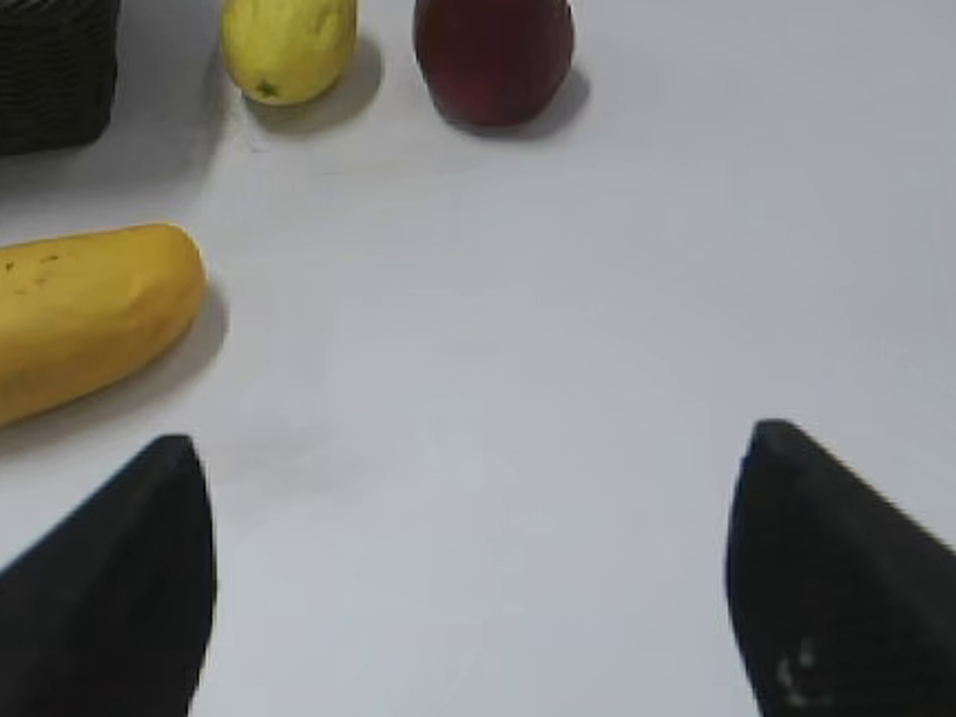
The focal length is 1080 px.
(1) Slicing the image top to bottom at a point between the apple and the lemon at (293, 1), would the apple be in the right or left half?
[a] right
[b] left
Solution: [a]
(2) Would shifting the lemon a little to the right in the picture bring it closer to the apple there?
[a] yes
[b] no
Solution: [a]
